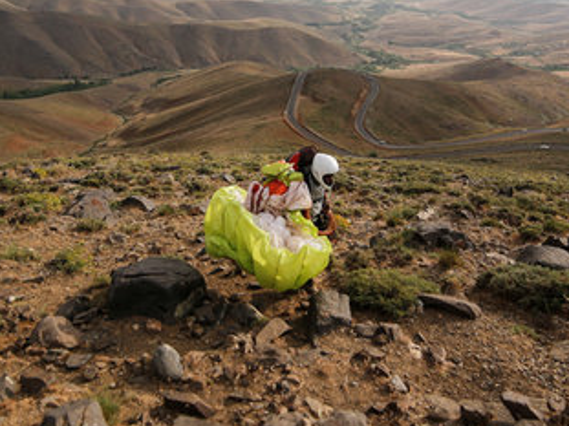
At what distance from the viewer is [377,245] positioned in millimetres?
10314

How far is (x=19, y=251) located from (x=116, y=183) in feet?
21.4

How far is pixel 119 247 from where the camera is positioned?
10086mm

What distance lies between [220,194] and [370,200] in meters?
7.79

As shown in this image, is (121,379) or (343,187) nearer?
(121,379)

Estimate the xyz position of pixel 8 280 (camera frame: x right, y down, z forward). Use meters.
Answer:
(-4.74, 1.12, 8.44)

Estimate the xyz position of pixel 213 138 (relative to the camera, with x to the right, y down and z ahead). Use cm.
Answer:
(-762, -819, 5088)

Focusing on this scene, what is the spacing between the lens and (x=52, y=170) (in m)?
17.7

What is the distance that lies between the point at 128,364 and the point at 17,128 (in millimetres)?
78200

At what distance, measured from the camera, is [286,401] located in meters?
5.92

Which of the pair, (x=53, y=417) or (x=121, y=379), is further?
(x=121, y=379)

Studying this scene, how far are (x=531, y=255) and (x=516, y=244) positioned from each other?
1798mm

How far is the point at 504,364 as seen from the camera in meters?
6.71

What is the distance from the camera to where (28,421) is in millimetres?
5298

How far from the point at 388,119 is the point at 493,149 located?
18318 mm

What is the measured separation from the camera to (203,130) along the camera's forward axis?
5660 cm

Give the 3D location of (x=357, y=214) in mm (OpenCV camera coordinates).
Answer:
(2020, -1, 13265)

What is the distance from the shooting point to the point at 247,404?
19.3 ft

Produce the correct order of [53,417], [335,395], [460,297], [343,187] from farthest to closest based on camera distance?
[343,187] > [460,297] > [335,395] > [53,417]

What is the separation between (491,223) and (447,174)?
1172cm

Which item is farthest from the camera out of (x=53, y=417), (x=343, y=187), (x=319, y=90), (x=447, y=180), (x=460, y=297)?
(x=319, y=90)

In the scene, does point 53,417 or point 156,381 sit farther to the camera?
point 156,381

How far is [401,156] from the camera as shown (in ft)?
162
